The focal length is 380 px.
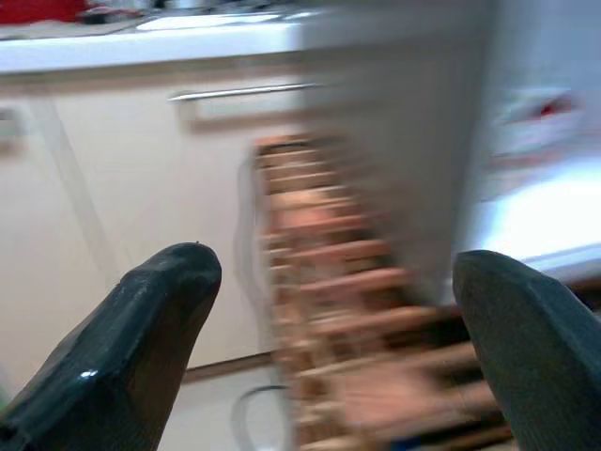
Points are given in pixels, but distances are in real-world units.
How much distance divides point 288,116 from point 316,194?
224 mm

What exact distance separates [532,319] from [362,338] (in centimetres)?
22.7

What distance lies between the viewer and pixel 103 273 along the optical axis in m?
0.70

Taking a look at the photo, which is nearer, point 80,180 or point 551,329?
point 551,329

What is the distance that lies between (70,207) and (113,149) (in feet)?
0.42

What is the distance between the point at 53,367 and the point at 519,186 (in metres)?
0.38

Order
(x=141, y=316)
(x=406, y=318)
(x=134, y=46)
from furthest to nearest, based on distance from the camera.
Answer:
(x=134, y=46)
(x=406, y=318)
(x=141, y=316)

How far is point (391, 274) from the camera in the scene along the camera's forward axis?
335 mm

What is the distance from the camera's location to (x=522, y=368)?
73 millimetres

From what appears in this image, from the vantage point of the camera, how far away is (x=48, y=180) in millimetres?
595

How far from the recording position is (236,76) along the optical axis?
0.58m

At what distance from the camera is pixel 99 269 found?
695 millimetres

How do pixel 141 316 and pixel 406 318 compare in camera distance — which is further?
pixel 406 318

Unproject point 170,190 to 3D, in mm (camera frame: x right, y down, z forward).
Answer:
(-229, -56, 648)

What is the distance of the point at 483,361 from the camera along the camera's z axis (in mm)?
88

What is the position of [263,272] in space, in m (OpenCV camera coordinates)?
(-0.085, 0.102, 0.787)

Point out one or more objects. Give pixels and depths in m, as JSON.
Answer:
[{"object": "cupboard", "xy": [141, 178], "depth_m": 0.628}]

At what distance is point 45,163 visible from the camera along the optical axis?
581 millimetres
